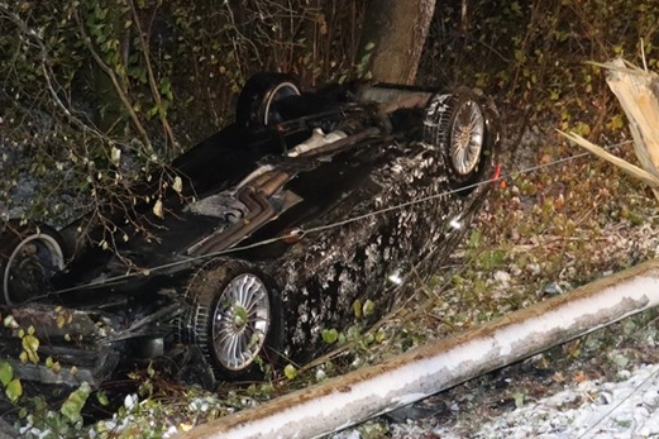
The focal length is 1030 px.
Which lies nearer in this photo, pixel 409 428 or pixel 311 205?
pixel 409 428

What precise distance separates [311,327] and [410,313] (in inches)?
43.0

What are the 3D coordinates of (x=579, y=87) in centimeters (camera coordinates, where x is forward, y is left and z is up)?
(1119, -270, 143)

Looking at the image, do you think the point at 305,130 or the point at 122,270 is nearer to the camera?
the point at 122,270

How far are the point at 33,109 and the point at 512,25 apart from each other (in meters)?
6.87

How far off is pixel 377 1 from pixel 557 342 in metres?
4.97

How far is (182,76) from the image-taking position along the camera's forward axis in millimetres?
10923

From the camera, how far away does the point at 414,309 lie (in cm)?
721

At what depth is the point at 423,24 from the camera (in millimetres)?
9728

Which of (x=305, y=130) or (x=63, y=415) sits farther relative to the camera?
(x=305, y=130)

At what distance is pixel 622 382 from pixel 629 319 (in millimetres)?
783

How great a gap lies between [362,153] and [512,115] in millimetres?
4592

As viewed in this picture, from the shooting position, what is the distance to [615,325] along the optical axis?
6291 millimetres

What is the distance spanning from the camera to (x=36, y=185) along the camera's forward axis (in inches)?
403

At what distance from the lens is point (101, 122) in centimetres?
961

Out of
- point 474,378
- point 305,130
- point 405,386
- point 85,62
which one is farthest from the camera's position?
point 85,62

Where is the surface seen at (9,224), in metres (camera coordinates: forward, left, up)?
(6.30, 1.98, -0.03)

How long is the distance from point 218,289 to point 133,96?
4840 millimetres

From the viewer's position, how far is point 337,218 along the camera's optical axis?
661 centimetres

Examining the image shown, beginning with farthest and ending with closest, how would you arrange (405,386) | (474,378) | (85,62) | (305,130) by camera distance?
(85,62) → (305,130) → (474,378) → (405,386)

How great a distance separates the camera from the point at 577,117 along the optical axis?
37.3ft

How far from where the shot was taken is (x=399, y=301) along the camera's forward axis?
7201mm

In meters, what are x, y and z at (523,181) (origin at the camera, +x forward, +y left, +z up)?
(10.10, -1.88, 0.37)
